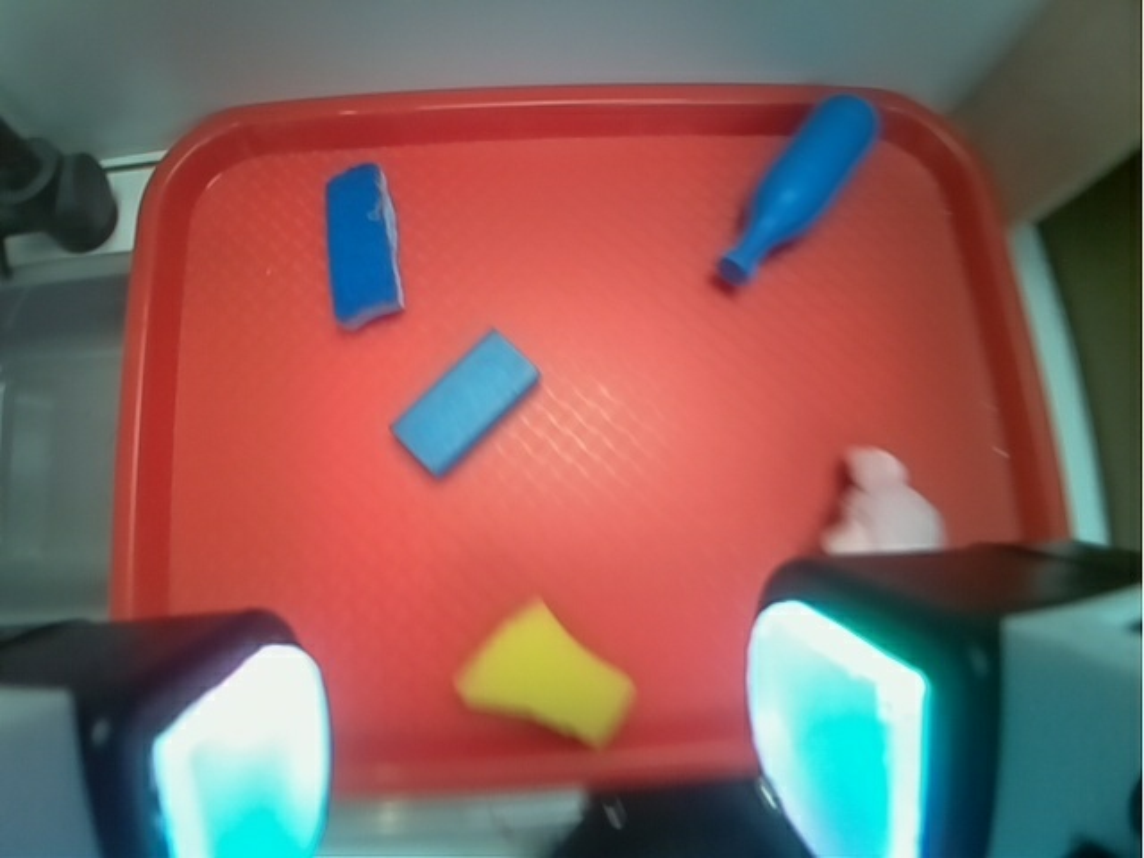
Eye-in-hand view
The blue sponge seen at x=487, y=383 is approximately 2.9 cm in width.
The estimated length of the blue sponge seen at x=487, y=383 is 6.1 cm.
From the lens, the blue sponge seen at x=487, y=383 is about 24.8 cm away.
